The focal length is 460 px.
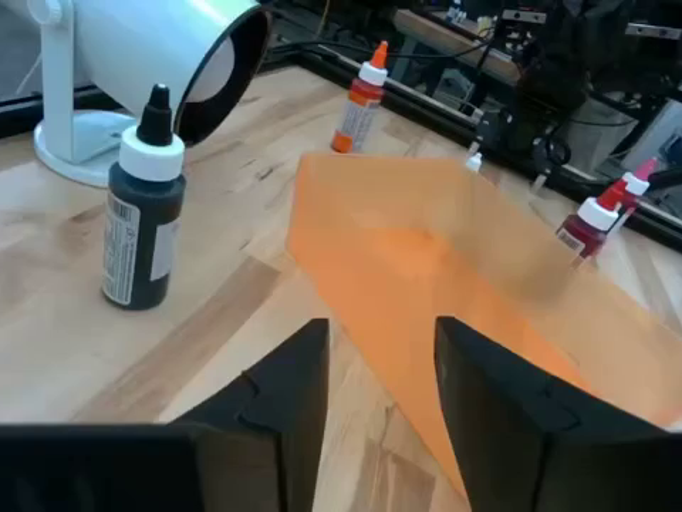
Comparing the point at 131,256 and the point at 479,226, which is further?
the point at 479,226

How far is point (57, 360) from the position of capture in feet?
0.71

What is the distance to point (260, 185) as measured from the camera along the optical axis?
0.41 meters

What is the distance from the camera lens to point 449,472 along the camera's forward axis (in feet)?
0.79

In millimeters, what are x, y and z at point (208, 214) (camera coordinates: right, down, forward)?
(-101, -32, 351)

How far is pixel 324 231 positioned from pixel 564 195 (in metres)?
0.54

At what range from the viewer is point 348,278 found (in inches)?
11.26

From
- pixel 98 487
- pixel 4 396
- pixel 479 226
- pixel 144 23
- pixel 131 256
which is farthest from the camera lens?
pixel 479 226

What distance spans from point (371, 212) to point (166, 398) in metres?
0.24

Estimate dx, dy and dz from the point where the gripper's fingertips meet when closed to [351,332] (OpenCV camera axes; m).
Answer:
(-0.004, 0.028, 0.184)

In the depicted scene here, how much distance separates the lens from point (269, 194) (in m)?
0.41

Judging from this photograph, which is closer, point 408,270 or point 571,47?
point 408,270

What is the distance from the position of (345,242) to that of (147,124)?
129mm

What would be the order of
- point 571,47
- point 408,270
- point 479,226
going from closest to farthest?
point 408,270 → point 479,226 → point 571,47

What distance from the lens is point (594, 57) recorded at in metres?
0.47

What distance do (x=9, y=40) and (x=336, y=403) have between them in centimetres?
340.8

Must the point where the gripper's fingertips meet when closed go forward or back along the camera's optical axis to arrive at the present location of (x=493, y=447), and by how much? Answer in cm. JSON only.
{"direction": "back", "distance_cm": 3.7}

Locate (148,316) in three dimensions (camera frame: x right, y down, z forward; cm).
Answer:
(-10.8, 3.4, 25.7)

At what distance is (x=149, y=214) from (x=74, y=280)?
0.08 m

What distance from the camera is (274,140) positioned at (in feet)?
1.64

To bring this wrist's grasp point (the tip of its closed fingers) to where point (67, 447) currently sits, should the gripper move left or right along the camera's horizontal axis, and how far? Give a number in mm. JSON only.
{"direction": "left", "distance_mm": 32}

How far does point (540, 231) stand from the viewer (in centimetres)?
37.0

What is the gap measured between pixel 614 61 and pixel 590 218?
212mm

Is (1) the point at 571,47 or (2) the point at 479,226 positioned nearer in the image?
(2) the point at 479,226

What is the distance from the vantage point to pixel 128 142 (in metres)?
0.20

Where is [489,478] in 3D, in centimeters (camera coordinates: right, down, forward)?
(2.4, 3.7, 7.4)

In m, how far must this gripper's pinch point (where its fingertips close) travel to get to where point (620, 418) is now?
0.06
